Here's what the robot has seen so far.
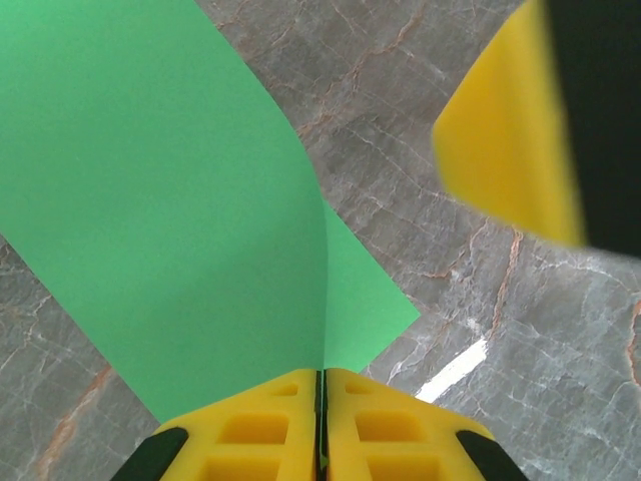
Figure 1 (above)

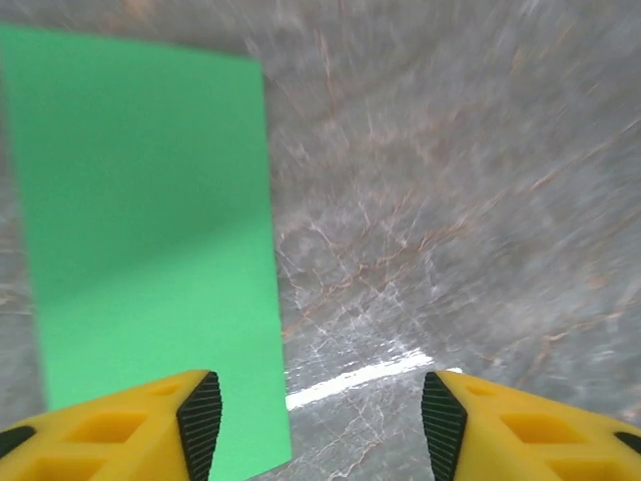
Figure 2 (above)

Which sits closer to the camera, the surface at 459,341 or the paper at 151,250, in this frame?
the paper at 151,250

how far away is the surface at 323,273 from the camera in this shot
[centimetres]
20.0 centimetres

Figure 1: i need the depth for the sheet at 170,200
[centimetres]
14.7 centimetres

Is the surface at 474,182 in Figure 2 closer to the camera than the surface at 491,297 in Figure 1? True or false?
false

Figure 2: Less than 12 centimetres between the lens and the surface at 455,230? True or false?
false

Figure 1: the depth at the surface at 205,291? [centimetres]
14.5 centimetres

